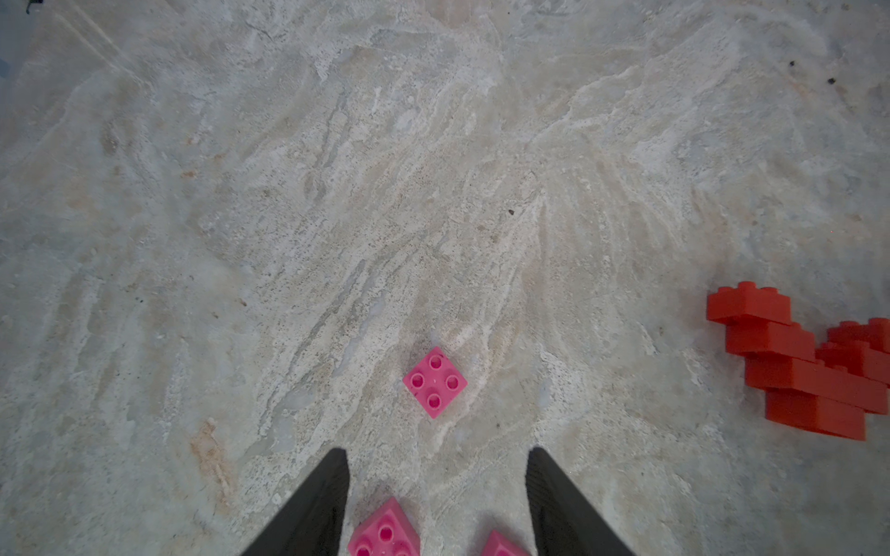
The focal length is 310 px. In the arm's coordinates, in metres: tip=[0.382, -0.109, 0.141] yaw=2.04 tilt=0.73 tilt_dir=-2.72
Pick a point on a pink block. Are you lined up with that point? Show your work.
Pink block: pixel (434, 381)
Spot straight below the gripper: (431, 413)
Error right in the picture ≈ 0.002 m
Error up in the picture ≈ 0.019 m
Picture right, in the arm's axes = (cos(yaw), sin(yaw)) = (cos(2.04), sin(2.04)) = (-0.452, 0.892)
Picture up, in the arm's axes = (-sin(yaw), cos(yaw)) = (-0.892, -0.452)
Move = error right · picture right + error up · picture up = 0.002 · (-0.452, 0.892) + 0.019 · (-0.892, -0.452) = (-0.018, -0.007) m
Target = tip + move = (0.382, -0.109) + (-0.018, -0.007) = (0.364, -0.116) m
Length of the move = √((-0.018)² + (-0.007)²) = 0.019 m
Lined up (within 0.02 m)? 0.019 < 0.02, so yes
